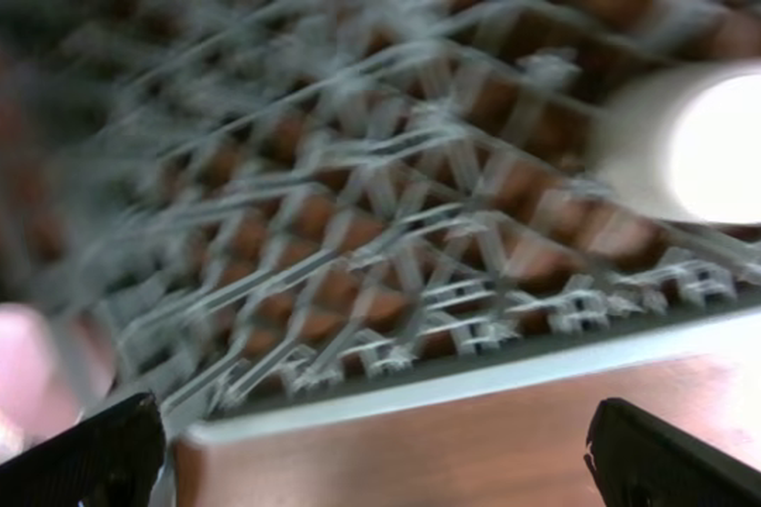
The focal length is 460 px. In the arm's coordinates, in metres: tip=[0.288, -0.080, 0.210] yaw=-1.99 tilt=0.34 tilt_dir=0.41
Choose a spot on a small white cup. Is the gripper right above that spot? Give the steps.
Small white cup: at (712, 147)
Where the gripper would land: (462, 245)
Gap right in the image ≈ 0.096 m
Gap up in the image ≈ 0.059 m
Image right, in the arm's axes = (cos(yaw), sin(yaw)) = (cos(-1.99), sin(-1.99)) = (-0.407, -0.913)
Image up, in the arm's axes = (-sin(yaw), cos(yaw)) = (0.913, -0.407)
Move = gap right · image right + gap up · image up = 0.096 · (-0.407, -0.913) + 0.059 · (0.913, -0.407) = (0.015, -0.112) m
Goal = tip + move = (0.288, -0.080) + (0.015, -0.112) = (0.303, -0.192) m
Distance to move = √(0.015² + (-0.112)²) = 0.113 m
Lined up (within 0.02 m)? 0.113 ≥ 0.02, so no
